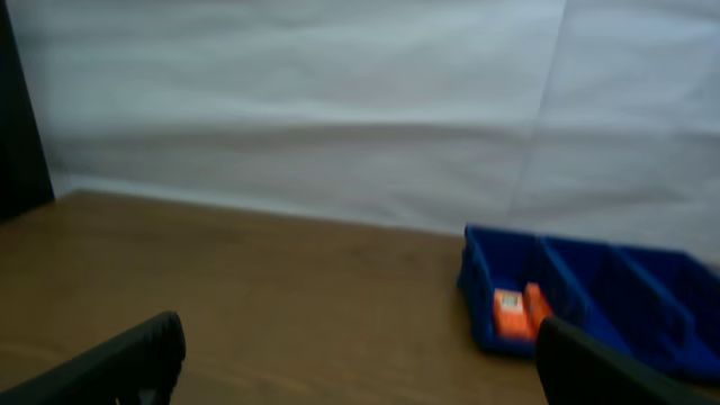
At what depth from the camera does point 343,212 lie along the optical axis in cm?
64.3

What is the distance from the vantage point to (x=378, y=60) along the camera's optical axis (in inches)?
21.21

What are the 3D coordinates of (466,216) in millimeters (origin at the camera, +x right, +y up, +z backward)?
(195, -22, -621)

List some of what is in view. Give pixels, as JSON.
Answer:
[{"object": "tray", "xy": [585, 295]}]

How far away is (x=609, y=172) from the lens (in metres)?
0.57

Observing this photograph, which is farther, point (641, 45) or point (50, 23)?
point (50, 23)

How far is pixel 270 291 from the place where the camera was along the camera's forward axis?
0.46 meters

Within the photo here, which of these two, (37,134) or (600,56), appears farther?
(37,134)

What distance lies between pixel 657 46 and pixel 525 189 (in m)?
0.26

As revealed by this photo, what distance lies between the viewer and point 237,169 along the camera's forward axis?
630 mm

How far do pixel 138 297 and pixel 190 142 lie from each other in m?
0.29

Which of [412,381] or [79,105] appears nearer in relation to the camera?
[412,381]

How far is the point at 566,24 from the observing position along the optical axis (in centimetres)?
49.8

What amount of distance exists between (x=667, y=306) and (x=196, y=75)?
686mm

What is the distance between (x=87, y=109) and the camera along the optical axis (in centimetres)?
61.5

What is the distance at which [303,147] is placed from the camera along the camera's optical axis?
60.3 centimetres

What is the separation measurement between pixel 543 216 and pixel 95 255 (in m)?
0.68

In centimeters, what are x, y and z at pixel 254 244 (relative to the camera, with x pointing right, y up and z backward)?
(-14.7, -6.2, -55.2)
